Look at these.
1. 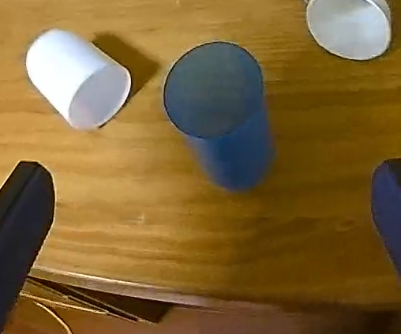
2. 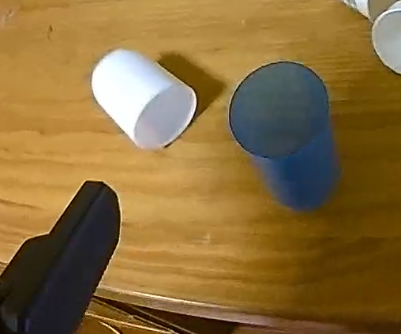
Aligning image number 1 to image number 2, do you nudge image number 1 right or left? right
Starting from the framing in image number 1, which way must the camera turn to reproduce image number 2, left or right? left
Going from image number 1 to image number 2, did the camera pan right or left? left
